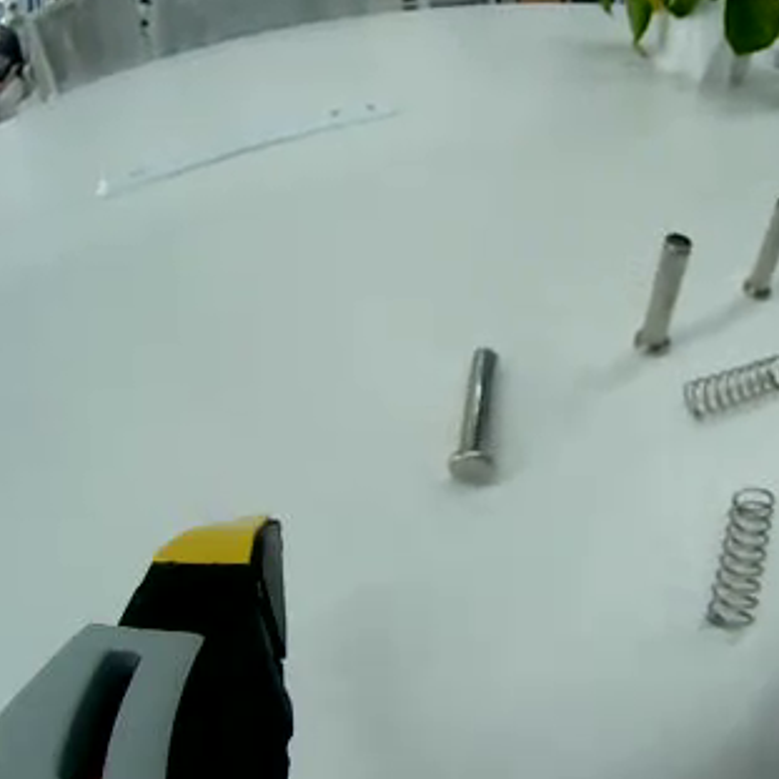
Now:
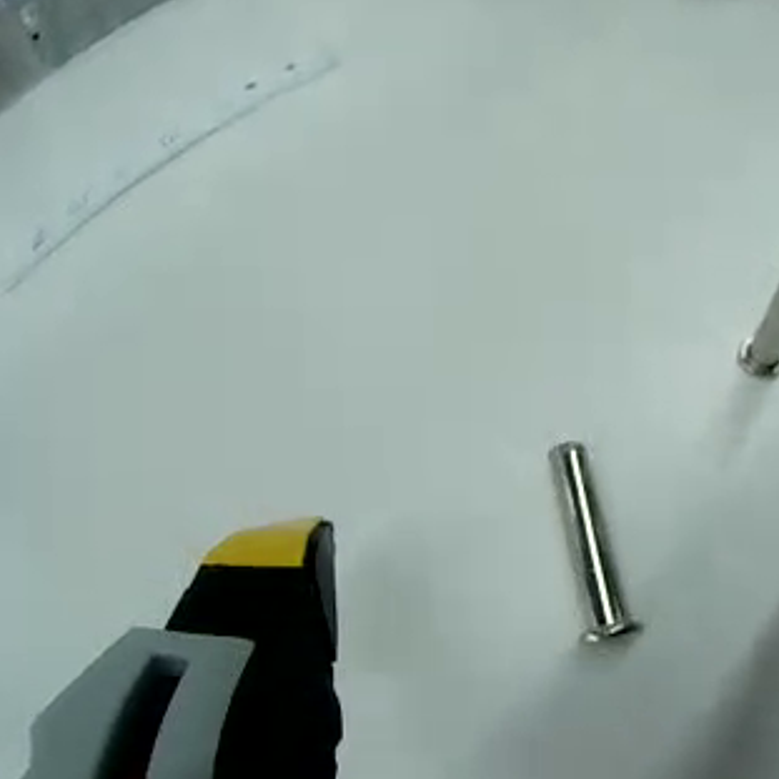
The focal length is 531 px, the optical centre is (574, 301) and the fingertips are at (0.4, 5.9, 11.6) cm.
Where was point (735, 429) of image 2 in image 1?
[616, 383]
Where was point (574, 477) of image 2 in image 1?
[479, 367]
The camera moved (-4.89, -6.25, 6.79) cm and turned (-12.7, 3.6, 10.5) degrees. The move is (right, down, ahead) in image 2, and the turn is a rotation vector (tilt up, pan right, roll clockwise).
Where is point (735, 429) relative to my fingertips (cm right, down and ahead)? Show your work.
Same point in image 1: (616, 383)
Lens distortion: small
Without the rotation = (616, 383) rotated by (12.7, -3.6, -10.5) degrees = (586, 259)
Disparity in y = 259 - 429 = -170 px
Pixels from centre = 259 - 301 = -42 px
Depth = (focal length * move down - pixels from centre * move ahead) / disparity = (531 * (-6.25) - (-42) * 6.79) / (-170) = (-3318.75 - (-285.18)) / (-170) = -3033.57 / (-170) = 17.8 cm
Right of the camera ≈ 5.7 cm
Down from the camera ≈ 4.6 cm
From the fingertips = (right, down, depth) - fingertips = (5.7, 4.6, 17.8) - (0.4, 5.9, 11.6) = (5.3, -1.3, 6.2) cm
If I closed now, would that point be between the fingertips? no
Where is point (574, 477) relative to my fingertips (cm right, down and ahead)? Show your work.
Same point in image 1: (479, 367)
Lens distortion: small
Without the rotation = (479, 367) rotated by (12.7, -3.6, -10.5) degrees = (448, 269)
Disparity in y = 269 - 477 = -208 px
Pixels from centre = 269 - 301 = -32 px
Depth = (focal length * move down - pixels from centre * move ahead) / disparity = (531 * (-6.25) - (-32) * 6.79) / (-208) = (-3318.75 - (-217.28)) / (-208) = -3101.47 / (-208) = 14.9 cm
Right of the camera ≈ 0.0 cm
Down from the camera ≈ 5.1 cm
From the fingertips = (right, down, depth) - fingertips = (0.0, 5.1, 14.9) - (0.4, 5.9, 11.6) = (-0.4, -0.8, 3.3) cm
If I closed now, would that point be between the fingertips? no
